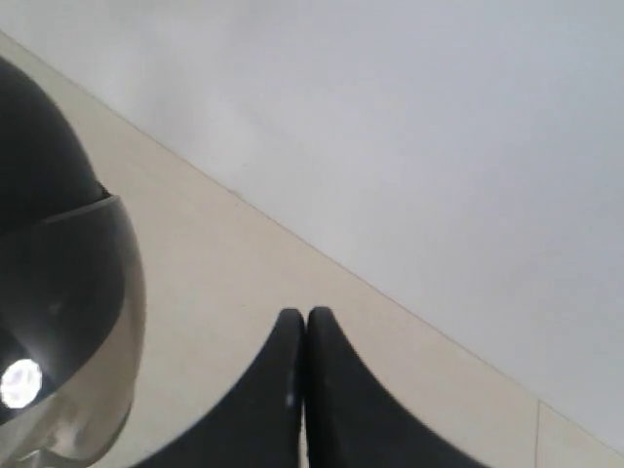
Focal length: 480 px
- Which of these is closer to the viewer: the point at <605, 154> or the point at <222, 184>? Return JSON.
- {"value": "point at <605, 154>"}
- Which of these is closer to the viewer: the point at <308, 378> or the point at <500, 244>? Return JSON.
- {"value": "point at <308, 378>"}
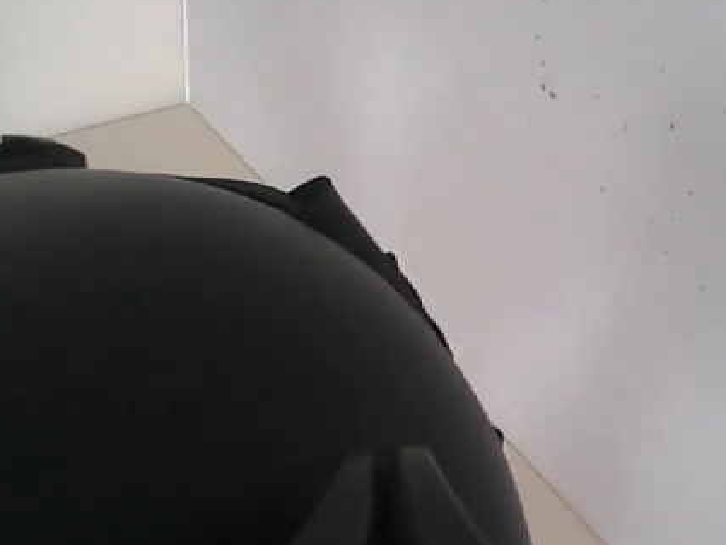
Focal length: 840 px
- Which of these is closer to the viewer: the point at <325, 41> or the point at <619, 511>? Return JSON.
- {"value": "point at <619, 511>"}
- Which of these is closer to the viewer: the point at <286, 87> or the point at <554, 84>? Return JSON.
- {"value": "point at <554, 84>"}
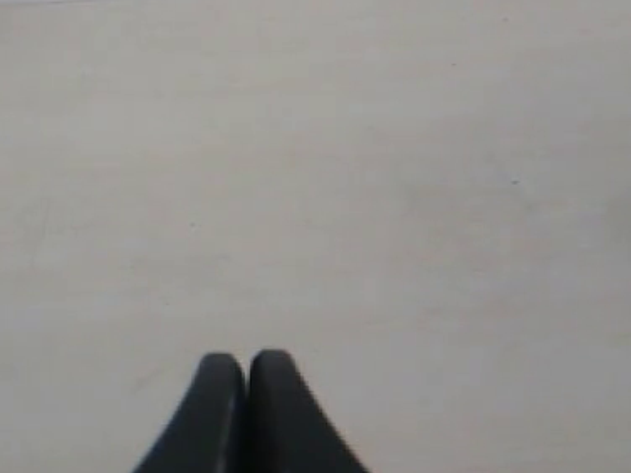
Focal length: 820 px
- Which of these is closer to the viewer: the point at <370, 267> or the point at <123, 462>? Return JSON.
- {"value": "point at <123, 462>"}
